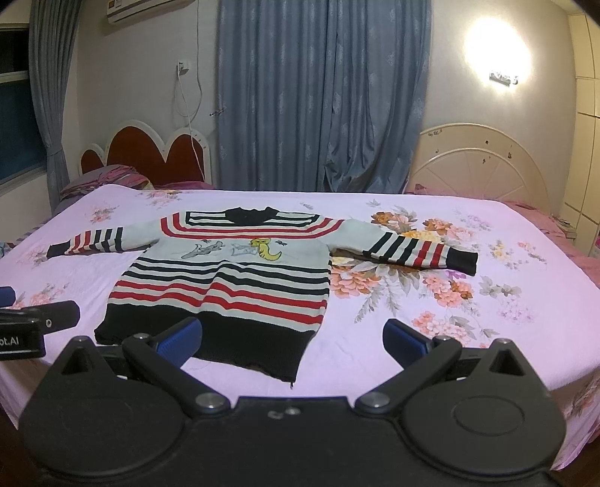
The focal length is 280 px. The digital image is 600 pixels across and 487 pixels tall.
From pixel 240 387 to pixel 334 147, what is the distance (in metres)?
1.794

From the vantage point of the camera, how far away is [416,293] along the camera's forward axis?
50.0 centimetres

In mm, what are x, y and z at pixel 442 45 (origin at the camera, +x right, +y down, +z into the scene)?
(1096, -1575, 1409)

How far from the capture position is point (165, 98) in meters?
1.798

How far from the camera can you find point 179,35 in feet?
5.028

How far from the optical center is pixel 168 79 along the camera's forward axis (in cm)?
172.6

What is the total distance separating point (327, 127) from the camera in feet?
5.771

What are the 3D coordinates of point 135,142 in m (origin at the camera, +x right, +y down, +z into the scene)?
(-1.330, -0.956, 1.918)

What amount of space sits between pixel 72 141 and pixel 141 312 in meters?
2.627

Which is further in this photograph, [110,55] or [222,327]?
[110,55]

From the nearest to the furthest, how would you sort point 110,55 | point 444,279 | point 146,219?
1. point 444,279
2. point 146,219
3. point 110,55

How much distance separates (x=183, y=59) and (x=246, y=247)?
1966 millimetres

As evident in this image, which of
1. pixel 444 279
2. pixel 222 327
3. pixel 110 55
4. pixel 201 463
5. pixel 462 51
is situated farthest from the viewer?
pixel 110 55

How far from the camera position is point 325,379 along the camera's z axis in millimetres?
342

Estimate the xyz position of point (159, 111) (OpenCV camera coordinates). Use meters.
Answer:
(-1.093, -1.173, 1.846)

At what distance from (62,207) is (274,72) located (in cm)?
178.2

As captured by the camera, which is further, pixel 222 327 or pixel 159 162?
pixel 159 162

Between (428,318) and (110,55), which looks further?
(110,55)

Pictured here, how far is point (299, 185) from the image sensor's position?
198.1 cm

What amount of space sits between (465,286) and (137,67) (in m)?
2.627

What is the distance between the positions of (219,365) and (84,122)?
2.836 metres

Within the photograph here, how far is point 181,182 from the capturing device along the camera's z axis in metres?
2.018

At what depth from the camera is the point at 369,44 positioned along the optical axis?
1.410 metres
